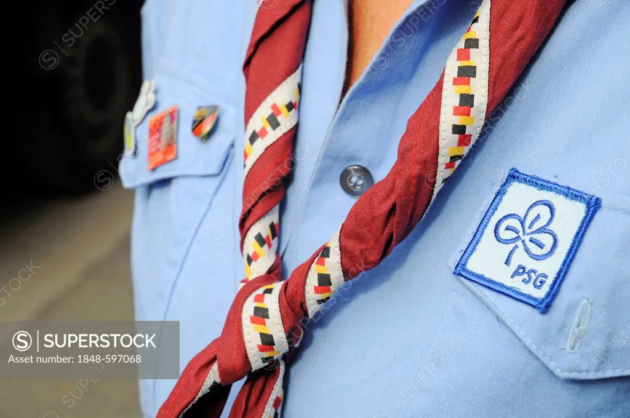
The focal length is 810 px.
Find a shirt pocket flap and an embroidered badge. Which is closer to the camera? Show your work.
Shirt pocket flap: pixel (186, 140), depth ≈ 38.2 cm
Embroidered badge: pixel (528, 238), depth ≈ 27.7 cm
Compare the depths: 27.7 < 38.2
Closer: embroidered badge
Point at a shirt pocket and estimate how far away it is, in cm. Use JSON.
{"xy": [176, 188], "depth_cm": 37.8}
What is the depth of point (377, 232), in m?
0.283
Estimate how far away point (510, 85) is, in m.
0.279
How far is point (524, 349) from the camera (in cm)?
27.6
